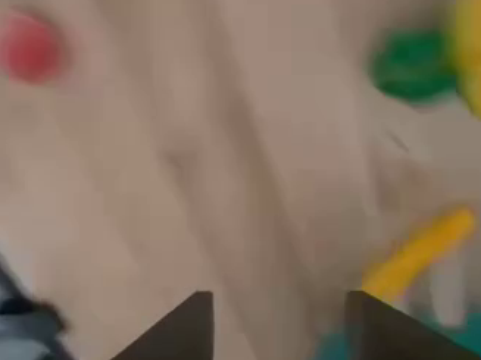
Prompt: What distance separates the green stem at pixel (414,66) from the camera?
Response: Roughly 0.140 m.

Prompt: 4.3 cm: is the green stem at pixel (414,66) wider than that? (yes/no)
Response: no

